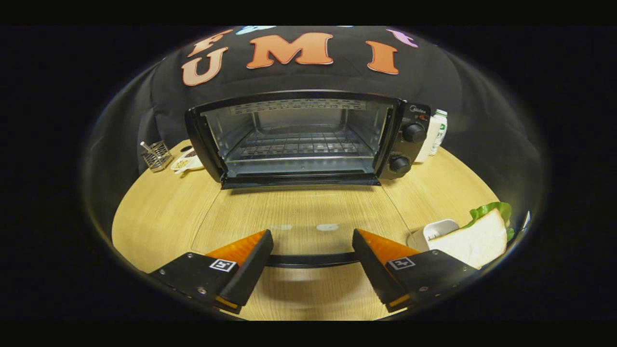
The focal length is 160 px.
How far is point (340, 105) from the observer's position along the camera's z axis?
0.572 feet

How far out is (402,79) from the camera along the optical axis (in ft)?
1.535

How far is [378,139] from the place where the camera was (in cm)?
22.5

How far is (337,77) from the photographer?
49.8cm

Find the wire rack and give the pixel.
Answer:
(299, 147)

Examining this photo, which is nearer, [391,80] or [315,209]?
[315,209]

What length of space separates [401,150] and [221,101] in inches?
10.65

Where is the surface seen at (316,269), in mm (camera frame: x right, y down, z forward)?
(5, 133, 175)

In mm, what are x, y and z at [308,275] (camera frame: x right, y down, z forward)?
(-5, 141, 166)

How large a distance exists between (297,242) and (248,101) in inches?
8.95

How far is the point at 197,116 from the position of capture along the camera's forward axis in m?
0.162

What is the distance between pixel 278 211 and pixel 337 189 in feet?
0.400

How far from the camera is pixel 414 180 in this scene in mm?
329

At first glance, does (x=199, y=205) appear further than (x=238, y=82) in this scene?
No

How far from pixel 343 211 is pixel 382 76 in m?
0.647

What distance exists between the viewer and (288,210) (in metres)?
0.258

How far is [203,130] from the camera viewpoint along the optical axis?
7.32 inches

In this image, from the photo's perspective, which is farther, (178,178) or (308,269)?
(178,178)
